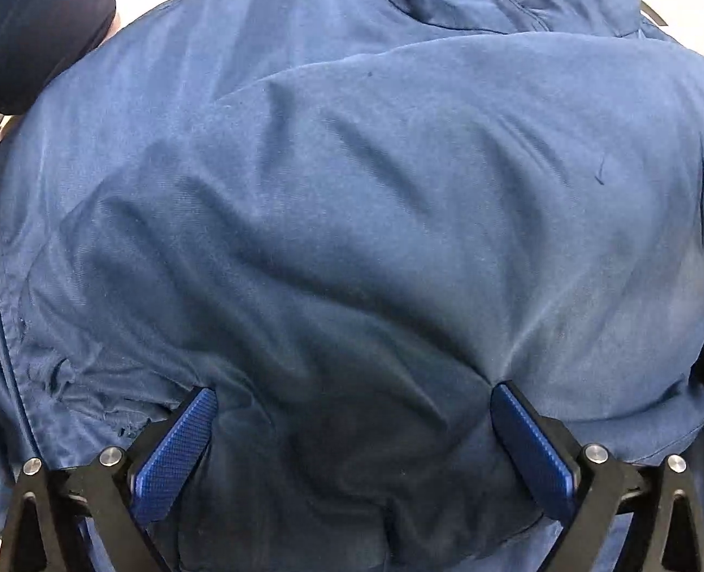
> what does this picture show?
a close-up of a wrinkled, worn-looking blue garment with two black gripper fingers with blue pads pressing into it.
> Could you estimate how far point 418,502 is from the camera (cm)?
9.1cm
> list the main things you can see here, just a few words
blue garment, two gripper fingers
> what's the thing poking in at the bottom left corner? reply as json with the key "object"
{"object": "black gripper finger with a blue pad"}
